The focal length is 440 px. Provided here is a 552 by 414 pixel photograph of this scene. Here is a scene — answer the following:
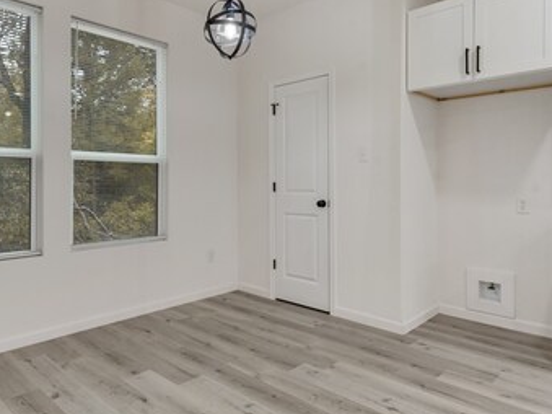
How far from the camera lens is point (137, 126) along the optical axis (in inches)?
147

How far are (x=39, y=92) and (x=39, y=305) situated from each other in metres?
1.55

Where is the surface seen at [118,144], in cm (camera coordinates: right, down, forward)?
(-135, -54, 361)

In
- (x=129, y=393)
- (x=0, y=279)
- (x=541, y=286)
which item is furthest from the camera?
(x=541, y=286)

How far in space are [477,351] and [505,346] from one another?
26 centimetres

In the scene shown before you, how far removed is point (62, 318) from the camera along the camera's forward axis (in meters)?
3.26

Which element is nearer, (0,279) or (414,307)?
(0,279)

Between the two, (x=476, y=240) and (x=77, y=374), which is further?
(x=476, y=240)

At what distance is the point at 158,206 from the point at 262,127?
1.30 meters

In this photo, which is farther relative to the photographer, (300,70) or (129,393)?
(300,70)

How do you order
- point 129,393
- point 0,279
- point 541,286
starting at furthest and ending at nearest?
point 541,286 > point 0,279 > point 129,393

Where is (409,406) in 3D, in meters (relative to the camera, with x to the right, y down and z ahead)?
(0.68, 1.04, 2.42)

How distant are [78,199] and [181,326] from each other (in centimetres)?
130

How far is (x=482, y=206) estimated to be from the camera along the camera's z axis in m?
3.77

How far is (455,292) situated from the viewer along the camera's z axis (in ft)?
13.0

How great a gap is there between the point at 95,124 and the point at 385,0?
2.52 meters

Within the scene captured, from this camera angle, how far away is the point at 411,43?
3.44 m

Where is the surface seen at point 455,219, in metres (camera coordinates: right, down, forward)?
(1.52, 0.09, 3.93)

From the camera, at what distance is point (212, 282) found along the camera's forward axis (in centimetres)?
444

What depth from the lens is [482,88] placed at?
3.49 meters

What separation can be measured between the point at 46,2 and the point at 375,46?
2.55m

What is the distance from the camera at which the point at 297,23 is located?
4.08 metres

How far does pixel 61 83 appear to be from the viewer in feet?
10.3
